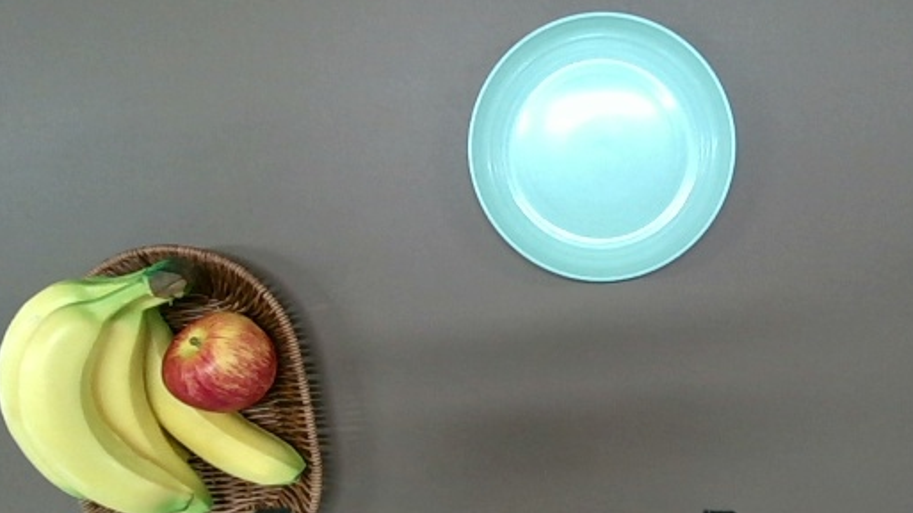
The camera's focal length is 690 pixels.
(1) Set the gripper width for the pale mint-green plate: how wide is it in metres?
Solution: 0.197 m
(2) The pale mint-green plate is how far from the camera in metres?
Solution: 0.530 m
